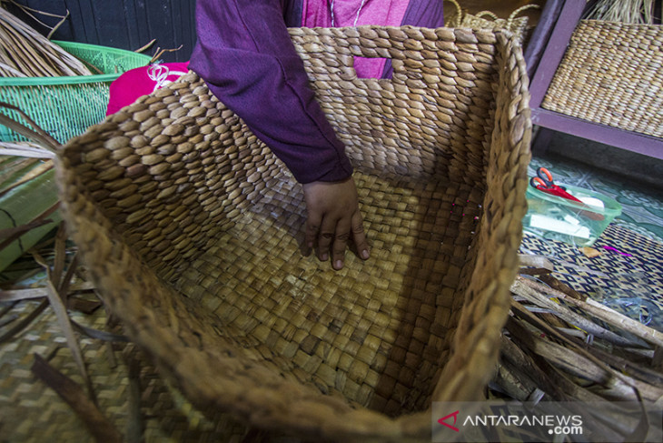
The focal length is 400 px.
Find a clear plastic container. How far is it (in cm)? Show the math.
Pixel: (569, 215)
Edge pixels: (526, 215), (619, 214)
Apparent span = √((619 − 526)² + (215 − 214)²) = 93 px
True span ≈ 19.8 cm
Depth = focal length × true span / apparent span = 400 × 19.8 / 93 = 85.2 cm
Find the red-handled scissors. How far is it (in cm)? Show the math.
Pixel: (558, 190)
Edge pixels: (533, 176), (601, 219)
Apparent span = √((601 − 533)² + (219 − 176)²) = 80 px
True span ≈ 18.5 cm
Depth = focal length × true span / apparent span = 400 × 18.5 / 80 = 92.5 cm
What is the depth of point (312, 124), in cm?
50.1
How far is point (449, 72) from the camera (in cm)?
53.0
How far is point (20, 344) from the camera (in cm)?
41.1
